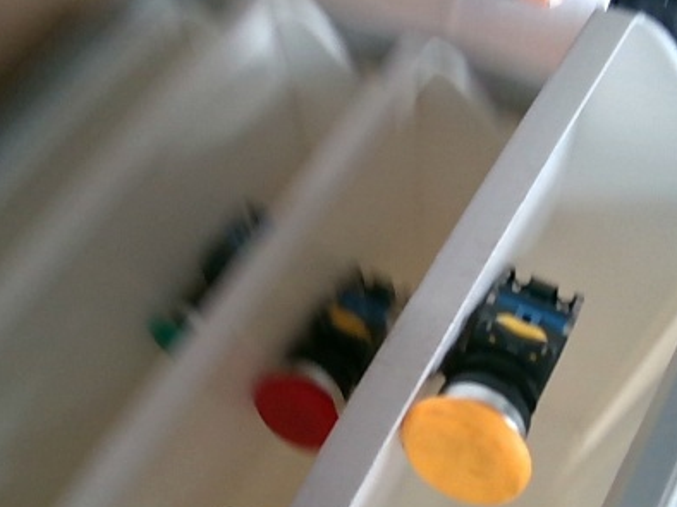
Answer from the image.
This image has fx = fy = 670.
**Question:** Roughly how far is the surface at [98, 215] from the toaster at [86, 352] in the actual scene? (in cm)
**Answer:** Toaster not found.

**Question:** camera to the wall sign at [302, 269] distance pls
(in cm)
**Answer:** Wall sign not found.

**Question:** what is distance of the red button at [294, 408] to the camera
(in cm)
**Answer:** 24.2 centimetres.

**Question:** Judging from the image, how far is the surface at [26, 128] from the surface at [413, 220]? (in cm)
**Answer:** 16.8 centimetres.

